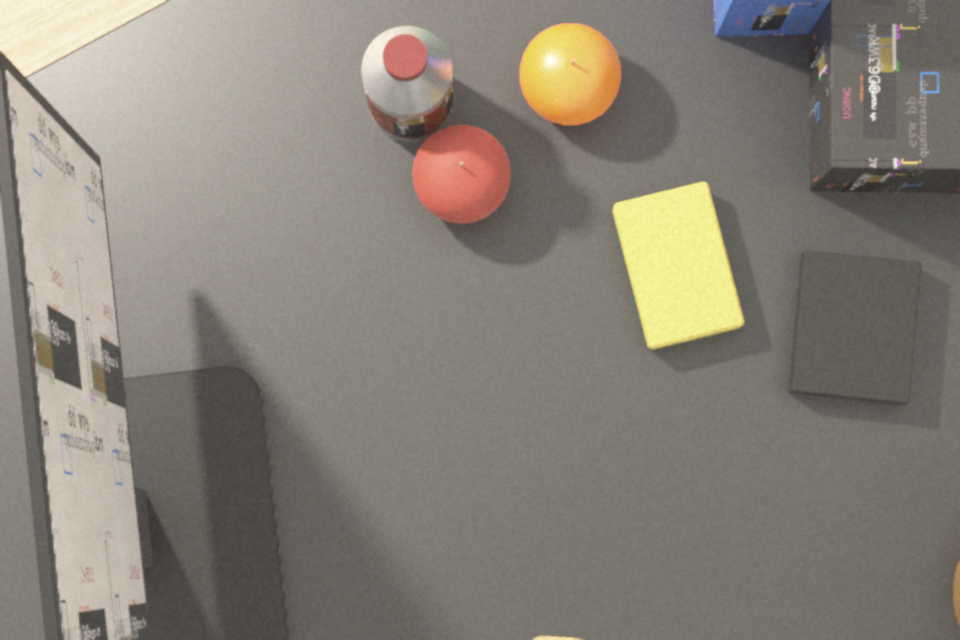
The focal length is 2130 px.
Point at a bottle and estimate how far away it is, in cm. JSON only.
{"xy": [408, 83], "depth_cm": 145.6}
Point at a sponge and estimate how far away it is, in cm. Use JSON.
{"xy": [677, 266], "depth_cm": 154.3}
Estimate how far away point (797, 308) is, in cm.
155.5
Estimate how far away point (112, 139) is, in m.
1.577
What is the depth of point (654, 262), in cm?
154.3
